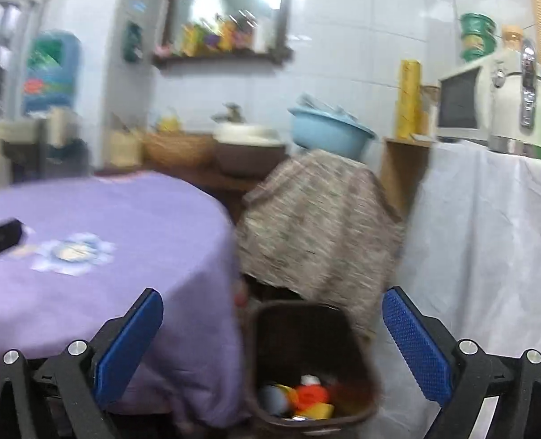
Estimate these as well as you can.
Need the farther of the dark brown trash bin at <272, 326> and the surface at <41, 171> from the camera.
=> I think the surface at <41, 171>.
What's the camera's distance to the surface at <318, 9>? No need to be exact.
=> About 1.08 m from the camera.
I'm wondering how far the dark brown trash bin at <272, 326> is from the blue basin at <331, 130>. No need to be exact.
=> Approximately 0.67 m.
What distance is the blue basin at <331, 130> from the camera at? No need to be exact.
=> It's about 0.90 m away.
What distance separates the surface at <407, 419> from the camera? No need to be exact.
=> Approximately 0.43 m.
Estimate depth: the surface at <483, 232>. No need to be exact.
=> Somewhere near 0.36 m.
